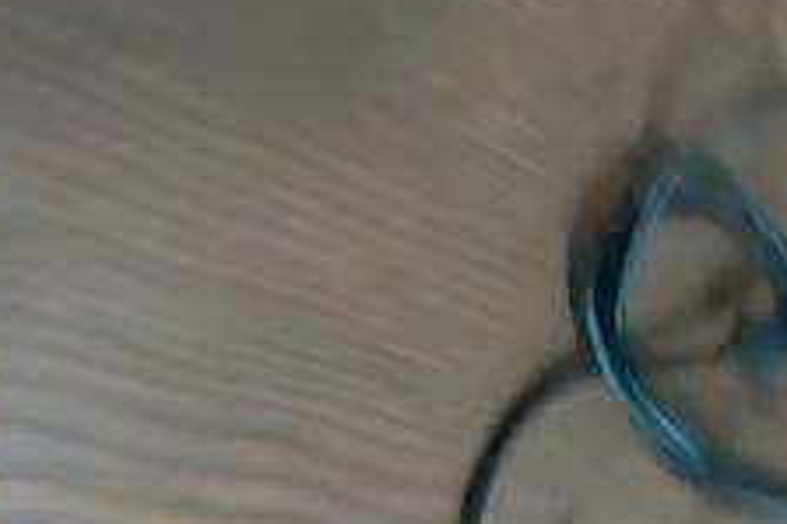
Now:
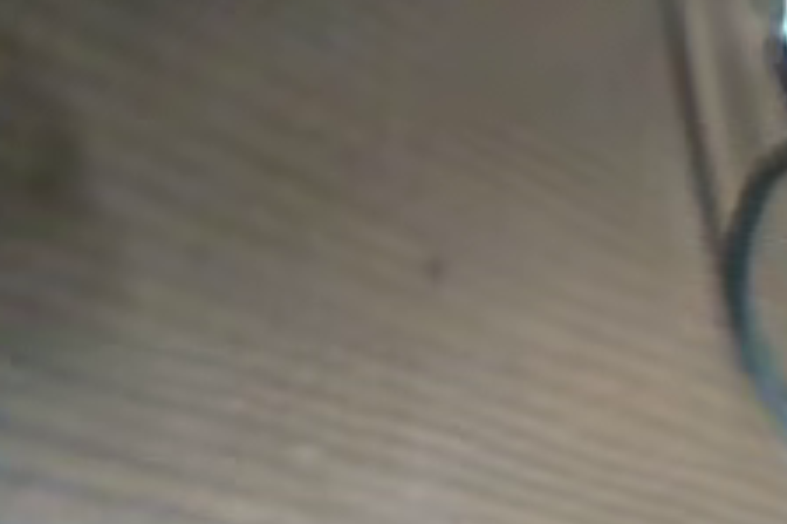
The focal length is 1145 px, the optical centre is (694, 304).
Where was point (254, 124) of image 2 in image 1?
[471, 247]
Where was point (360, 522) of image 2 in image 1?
[531, 460]
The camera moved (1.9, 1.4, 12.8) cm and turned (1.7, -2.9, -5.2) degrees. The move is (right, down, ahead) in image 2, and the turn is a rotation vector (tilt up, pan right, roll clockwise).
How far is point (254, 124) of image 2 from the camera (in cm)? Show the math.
Same point in image 1: (471, 247)
Lens distortion: small
Without the rotation = (471, 247) rotated by (-1.7, 2.9, 5.2) degrees = (535, 264)
Disparity in x = 535 - 254 = 281 px
Pixels from centre = 535 - 694 = -159 px
Depth = (focal length · move right - pixels from centre · move ahead) / disparity = (1145 · 1.9 - (-159) · 12.8) / 281 = (2175.5 - (-2035.2)) / 281 = 4210.7 / 281 = 15.0 cm
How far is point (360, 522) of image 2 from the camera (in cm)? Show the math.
Same point in image 1: (531, 460)
Lens distortion: small
Without the rotation = (531, 460) rotated by (-1.7, 2.9, 5.2) degrees = (574, 481)
Disparity in x = 574 - 360 = 214 px
Pixels from centre = 574 - 694 = -120 px
Depth = (focal length · move right - pixels from centre · move ahead) / disparity = (1145 · 1.9 - (-120) · 12.8) / 214 = (2175.5 - (-1536)) / 214 = 3711.5 / 214 = 17.3 cm
